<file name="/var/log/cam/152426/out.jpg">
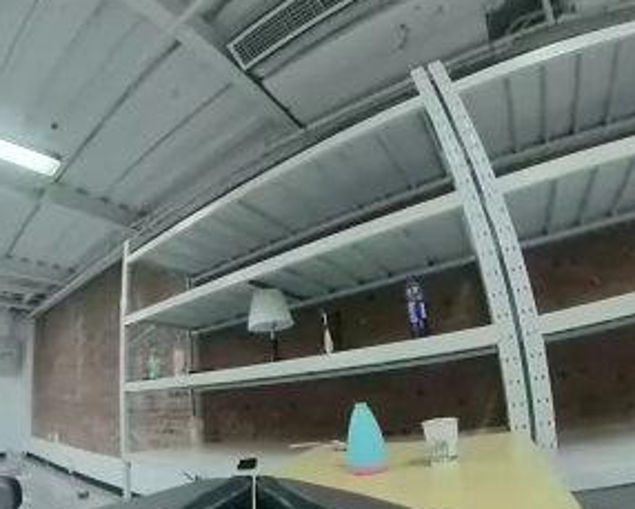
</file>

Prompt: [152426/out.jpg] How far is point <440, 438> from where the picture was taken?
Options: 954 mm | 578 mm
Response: 578 mm

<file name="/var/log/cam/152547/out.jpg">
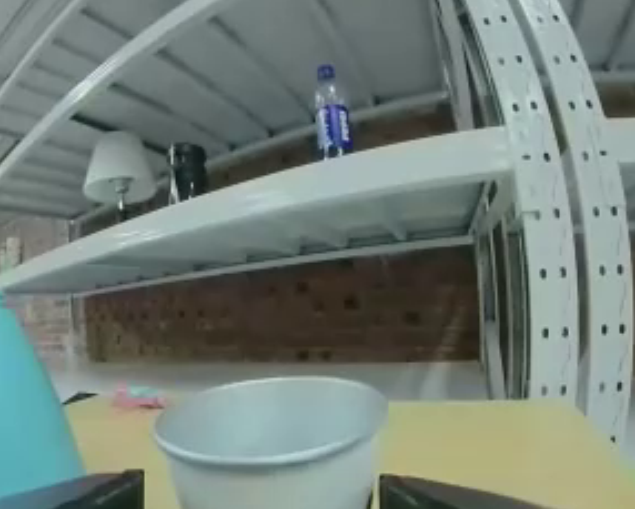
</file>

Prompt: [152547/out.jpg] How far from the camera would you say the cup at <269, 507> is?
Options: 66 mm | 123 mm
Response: 66 mm

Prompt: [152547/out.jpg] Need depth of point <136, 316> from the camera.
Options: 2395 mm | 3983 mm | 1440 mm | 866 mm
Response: 1440 mm

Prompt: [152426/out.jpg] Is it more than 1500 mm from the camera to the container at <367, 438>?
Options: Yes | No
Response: No

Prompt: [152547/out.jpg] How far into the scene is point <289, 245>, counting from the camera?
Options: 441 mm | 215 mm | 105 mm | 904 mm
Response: 904 mm

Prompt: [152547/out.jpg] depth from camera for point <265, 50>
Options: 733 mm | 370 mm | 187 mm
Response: 733 mm

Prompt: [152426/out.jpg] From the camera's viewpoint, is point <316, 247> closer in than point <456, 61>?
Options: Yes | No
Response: Yes

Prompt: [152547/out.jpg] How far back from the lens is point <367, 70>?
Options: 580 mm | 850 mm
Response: 850 mm

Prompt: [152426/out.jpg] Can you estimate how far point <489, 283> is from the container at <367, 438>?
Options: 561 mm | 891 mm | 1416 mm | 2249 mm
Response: 561 mm

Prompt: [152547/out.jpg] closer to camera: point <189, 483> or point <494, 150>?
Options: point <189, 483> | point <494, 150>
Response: point <189, 483>

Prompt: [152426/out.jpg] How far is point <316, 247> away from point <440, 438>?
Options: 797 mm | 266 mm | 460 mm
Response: 797 mm

